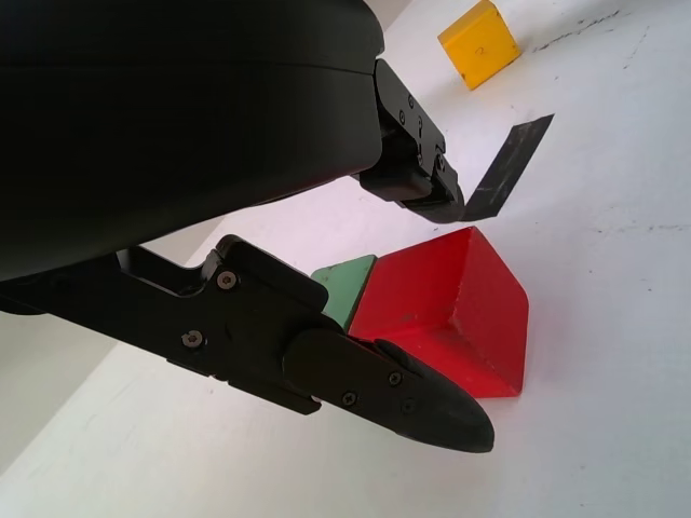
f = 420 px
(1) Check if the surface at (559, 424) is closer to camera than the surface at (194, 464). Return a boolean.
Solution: True
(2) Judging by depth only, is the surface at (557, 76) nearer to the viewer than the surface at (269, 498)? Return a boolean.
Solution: False
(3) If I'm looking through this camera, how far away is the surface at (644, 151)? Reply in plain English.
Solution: The range from the camera to the surface at (644, 151) is 7.9 in.
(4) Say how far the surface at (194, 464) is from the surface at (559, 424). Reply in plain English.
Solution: The distance separating the surface at (194, 464) and the surface at (559, 424) is roughly 8.7 in.
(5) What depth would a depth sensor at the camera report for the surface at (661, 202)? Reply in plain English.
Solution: In this image, the depth of the surface at (661, 202) is roughly 6.9 in.
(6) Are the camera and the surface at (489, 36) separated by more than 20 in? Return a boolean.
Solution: False
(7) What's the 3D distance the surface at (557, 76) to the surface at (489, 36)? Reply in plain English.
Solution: The estimated distance from the surface at (489, 36) to the surface at (557, 76) is 3.0 in.
